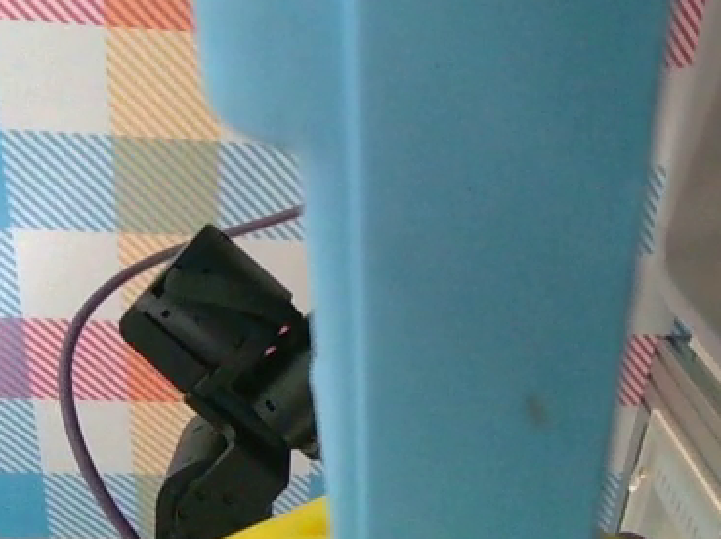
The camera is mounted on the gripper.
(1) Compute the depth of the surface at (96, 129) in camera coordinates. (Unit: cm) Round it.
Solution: Looks like 63 cm.
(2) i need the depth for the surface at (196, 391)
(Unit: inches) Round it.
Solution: I'd estimate 15 in.
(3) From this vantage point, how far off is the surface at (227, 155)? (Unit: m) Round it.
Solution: 0.65 m from the camera.
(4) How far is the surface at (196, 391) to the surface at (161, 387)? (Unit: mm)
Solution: Around 370 mm, point to point.
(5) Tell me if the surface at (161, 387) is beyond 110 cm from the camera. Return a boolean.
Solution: false
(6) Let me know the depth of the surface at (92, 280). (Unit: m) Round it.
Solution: 0.69 m, roughly.
